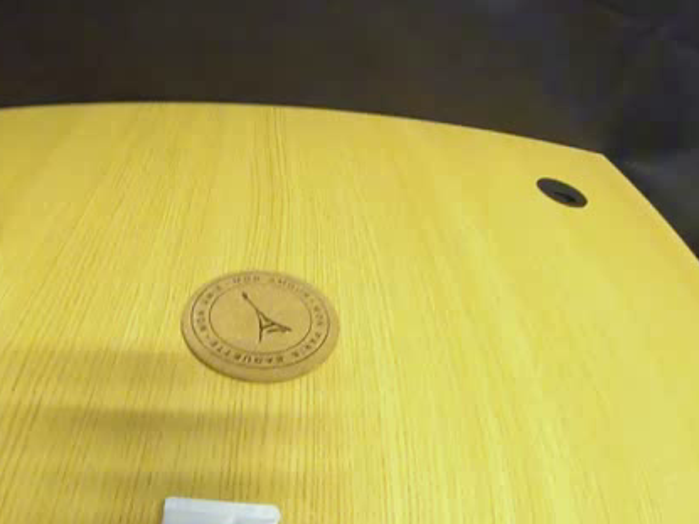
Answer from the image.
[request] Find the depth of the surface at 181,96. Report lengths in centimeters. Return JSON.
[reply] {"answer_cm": 55.2}
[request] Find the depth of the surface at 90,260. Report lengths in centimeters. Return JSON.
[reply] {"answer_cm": 34.2}
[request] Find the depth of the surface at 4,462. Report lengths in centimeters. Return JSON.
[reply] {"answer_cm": 20.5}
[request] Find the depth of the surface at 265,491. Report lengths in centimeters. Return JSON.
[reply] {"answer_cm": 22.8}
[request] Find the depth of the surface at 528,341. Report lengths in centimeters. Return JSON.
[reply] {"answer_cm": 35.0}
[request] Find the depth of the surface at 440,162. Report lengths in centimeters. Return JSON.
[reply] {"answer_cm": 55.4}
